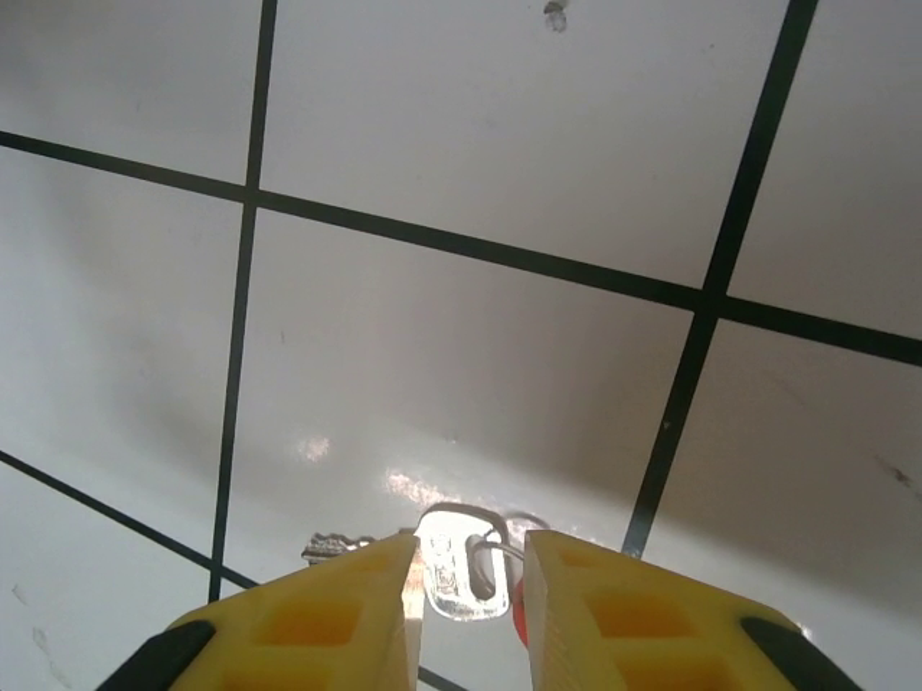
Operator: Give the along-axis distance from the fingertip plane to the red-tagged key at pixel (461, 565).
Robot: Around 0.9 inches to go.
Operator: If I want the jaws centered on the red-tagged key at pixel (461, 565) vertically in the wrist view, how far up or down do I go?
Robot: About 1.0 inches down.
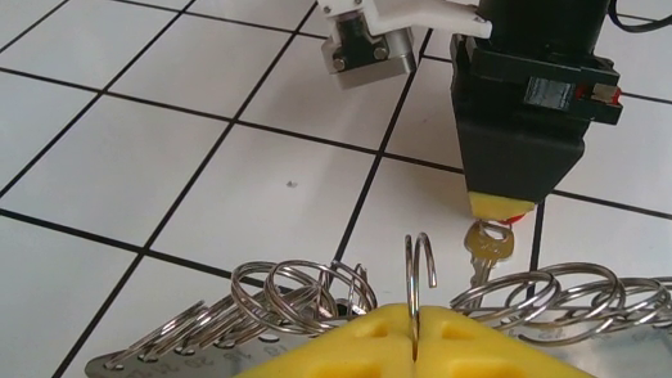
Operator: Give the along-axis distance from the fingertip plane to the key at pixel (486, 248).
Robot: Around 5.9 inches to go.
